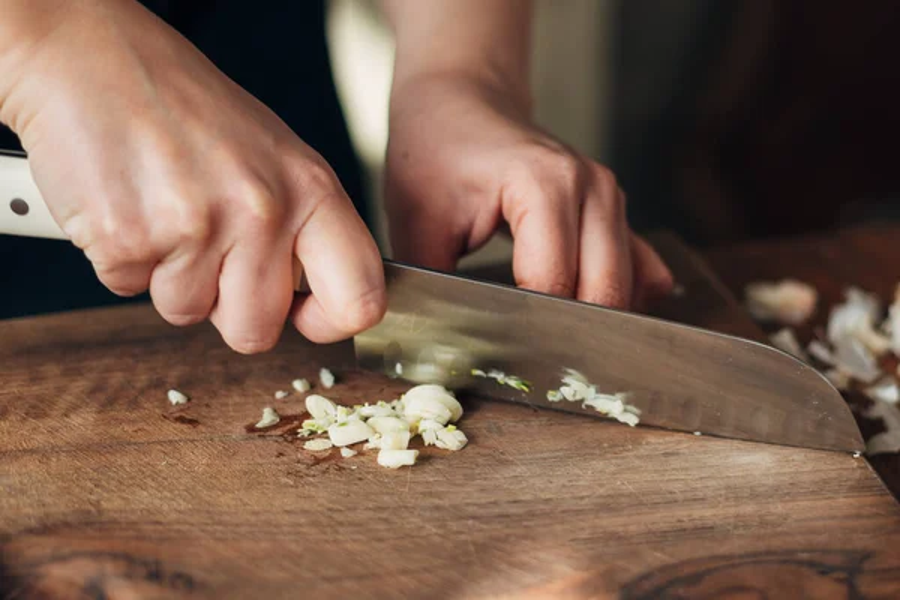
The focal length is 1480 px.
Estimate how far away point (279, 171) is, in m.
0.447
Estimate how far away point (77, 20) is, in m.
0.431
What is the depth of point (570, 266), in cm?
50.3
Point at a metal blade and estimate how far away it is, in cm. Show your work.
Pixel: (603, 356)
Opposite edges: (387, 315), (851, 414)
Size in the image = sqrt((851 - 387)^2 + (414 - 315)^2) = 474 px
Actual size ≈ 15.4 cm
Distance from the camera = focal length * actual size / size in the image = 1480 * 15.4 / 474 = 48.1 cm
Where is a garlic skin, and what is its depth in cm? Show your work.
Pixel: (782, 302)
Opposite edges: (746, 299), (816, 302)
Size in the image = sqrt((816 - 746)^2 + (302 - 299)^2) = 70 px
Actual size ≈ 2.8 cm
Distance from the camera = focal length * actual size / size in the image = 1480 * 2.8 / 70 = 59.2 cm
